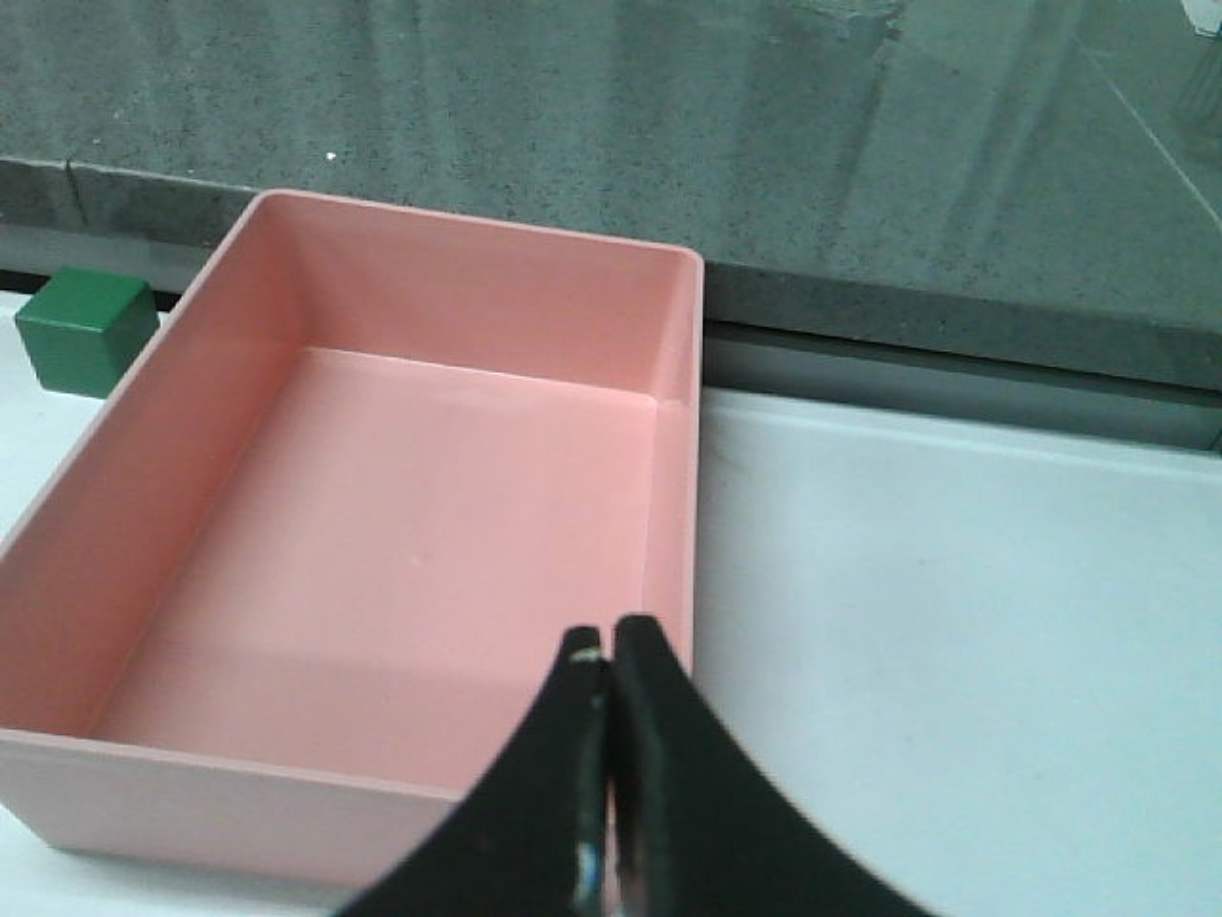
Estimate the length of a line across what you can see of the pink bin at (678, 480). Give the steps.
True size ≈ 23.7 cm
Edges: (40, 498), (692, 591)
Apparent size = √((692 - 40)² + (591 - 498)²) = 659 px
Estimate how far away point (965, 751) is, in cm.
42.3
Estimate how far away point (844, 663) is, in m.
0.45
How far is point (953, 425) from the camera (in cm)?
59.1
